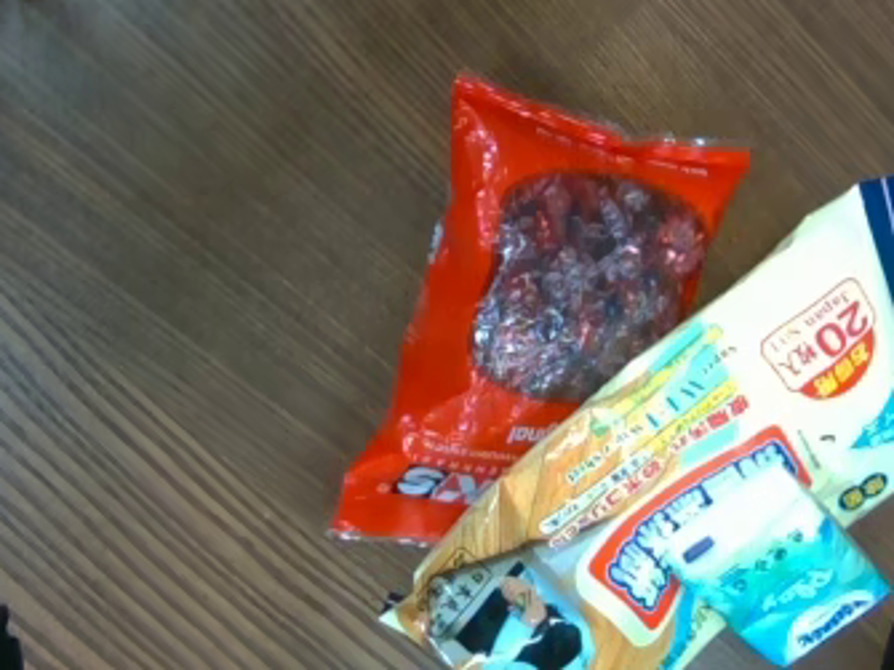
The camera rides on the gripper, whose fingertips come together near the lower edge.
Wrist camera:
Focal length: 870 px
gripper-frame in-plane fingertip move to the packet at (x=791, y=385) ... 11.1 centimetres to the right and 6.8 centimetres down
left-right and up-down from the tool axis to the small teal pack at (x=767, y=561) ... 10.8 centimetres to the right and 12.7 centimetres down
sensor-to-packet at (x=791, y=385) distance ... 28.4 centimetres
